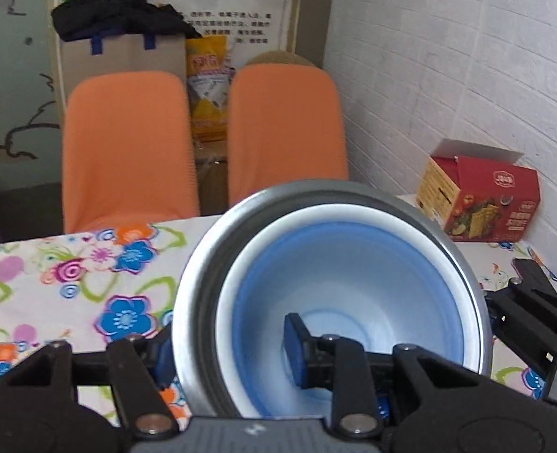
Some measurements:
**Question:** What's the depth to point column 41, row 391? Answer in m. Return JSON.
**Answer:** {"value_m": 0.060}

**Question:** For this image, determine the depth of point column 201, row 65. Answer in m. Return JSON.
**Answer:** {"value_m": 1.140}

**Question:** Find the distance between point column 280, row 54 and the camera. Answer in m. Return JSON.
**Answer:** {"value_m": 1.219}

